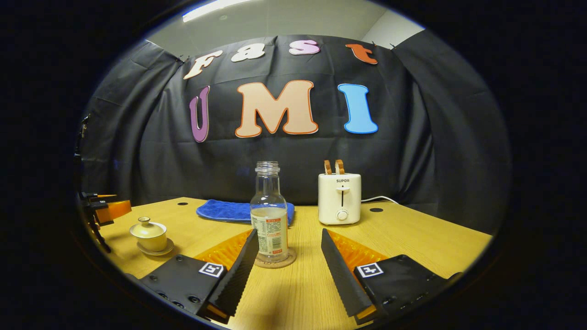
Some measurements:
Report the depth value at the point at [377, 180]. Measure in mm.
It's roughly 582mm from the lens.
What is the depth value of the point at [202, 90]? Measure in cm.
Roughly 61.5cm.
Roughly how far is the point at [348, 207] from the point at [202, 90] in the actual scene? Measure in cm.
Around 96.5cm, point to point.
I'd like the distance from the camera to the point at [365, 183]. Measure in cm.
Maybe 59.0cm.
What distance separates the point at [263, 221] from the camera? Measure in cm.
It's 19.9cm away.
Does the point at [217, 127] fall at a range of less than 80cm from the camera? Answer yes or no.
Yes.
